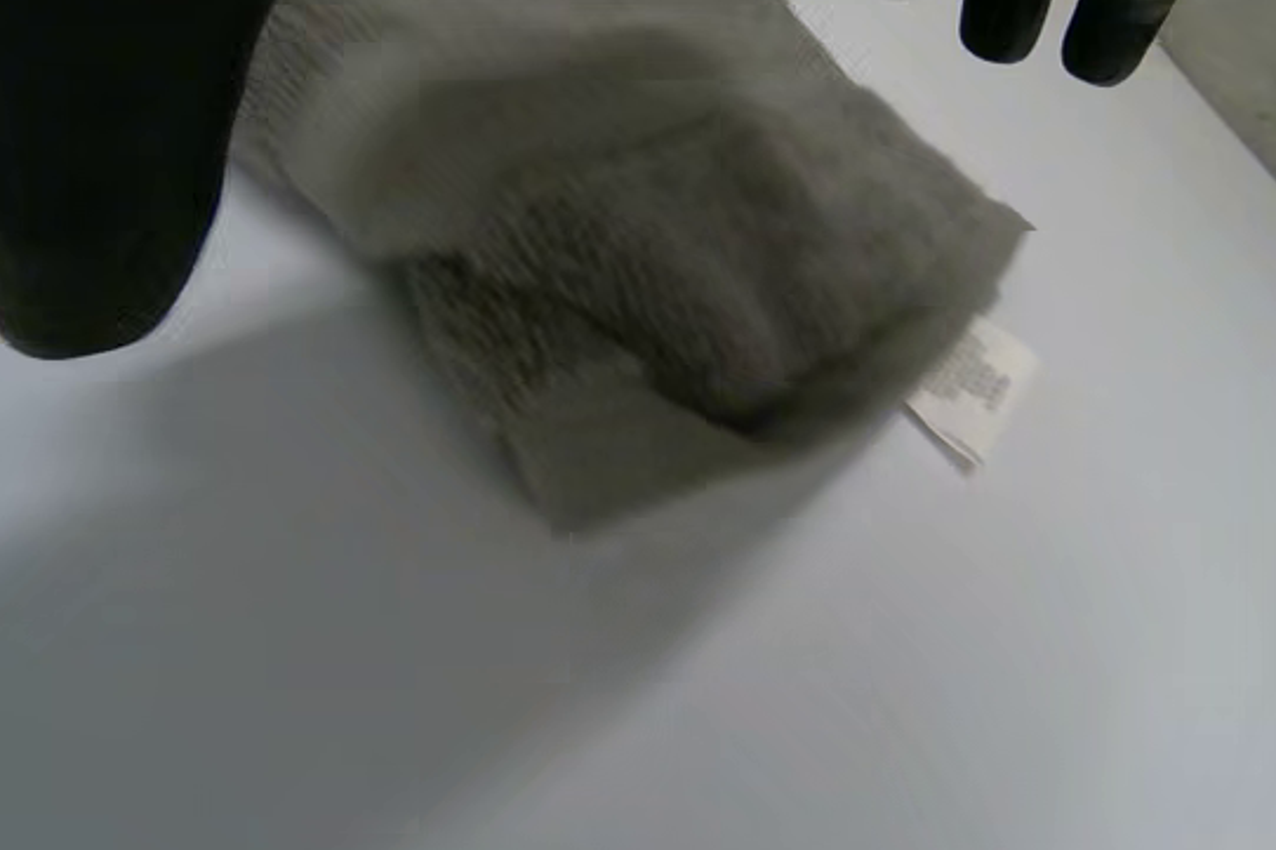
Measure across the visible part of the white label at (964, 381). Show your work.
True span ≈ 3.0 cm
Opposite edges: (942, 362), (1006, 418)
Apparent span = √((1006 − 942)² + (418 − 362)²) = 85 px
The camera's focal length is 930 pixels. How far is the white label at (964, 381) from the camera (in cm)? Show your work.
Distance = focal length × true span ÷ apparent span = 930 × 3.0 ÷ 85 = 32.8 cm
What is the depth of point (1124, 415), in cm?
35.5
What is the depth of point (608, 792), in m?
0.197
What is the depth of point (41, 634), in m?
0.164
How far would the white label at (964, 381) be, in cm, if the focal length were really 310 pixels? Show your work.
Distance = focal length × true span ÷ apparent span = 310 × 3.0 ÷ 85 = 10.9 cm
